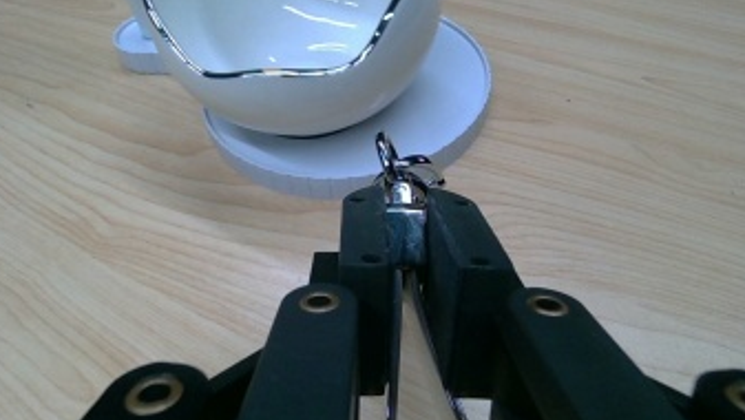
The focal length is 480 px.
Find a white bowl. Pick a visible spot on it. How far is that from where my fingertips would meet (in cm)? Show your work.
Where the fingertips would meet: pixel (404, 240), depth ~ 11.2 cm
White bowl: pixel (290, 29), depth ~ 26.8 cm
Ahead = object depth - fingertip depth = 26.8 - 11.2 = 15.6 cm
Right of the fingertips ~ -5.1 cm
Down from the fingertips ~ -10.8 cm
Straight-line distance = sqrt(ahead**2 + right**2 + down**2) = sqrt(15.6**2 + (-5.1)**2 + (-10.8)**2) = 19.6 cm
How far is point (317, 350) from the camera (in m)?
0.063
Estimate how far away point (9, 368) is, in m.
0.196
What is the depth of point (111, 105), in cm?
30.1
